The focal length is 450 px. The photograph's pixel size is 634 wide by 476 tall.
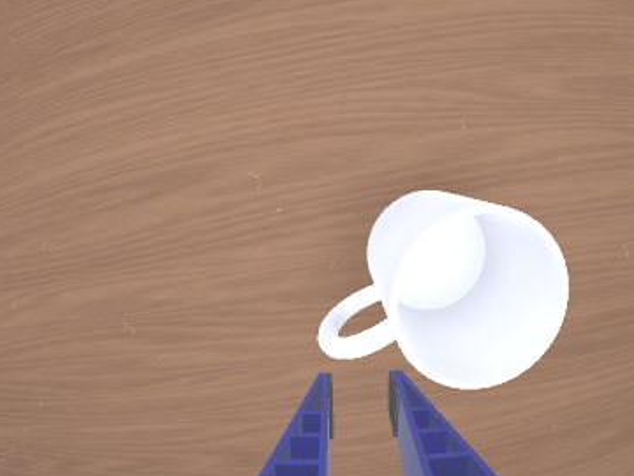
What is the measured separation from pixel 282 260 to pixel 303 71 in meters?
0.115

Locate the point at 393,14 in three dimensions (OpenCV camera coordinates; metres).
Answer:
(0.045, -0.137, 0.251)

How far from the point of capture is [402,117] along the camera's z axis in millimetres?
261

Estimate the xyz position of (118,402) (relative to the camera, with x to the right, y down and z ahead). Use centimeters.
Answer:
(-14.7, 11.9, 29.6)

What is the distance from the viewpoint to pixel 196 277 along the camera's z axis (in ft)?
0.917

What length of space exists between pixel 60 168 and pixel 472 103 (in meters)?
0.270

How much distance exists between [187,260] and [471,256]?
0.582 ft

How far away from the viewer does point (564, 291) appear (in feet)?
0.552

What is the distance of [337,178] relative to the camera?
0.268m

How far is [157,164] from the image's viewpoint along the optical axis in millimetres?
269

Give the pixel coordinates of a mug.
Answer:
[457,290]

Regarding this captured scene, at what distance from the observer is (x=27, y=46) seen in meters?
0.257

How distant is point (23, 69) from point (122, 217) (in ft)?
0.445

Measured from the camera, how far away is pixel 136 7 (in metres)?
0.253

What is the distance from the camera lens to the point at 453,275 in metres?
0.271
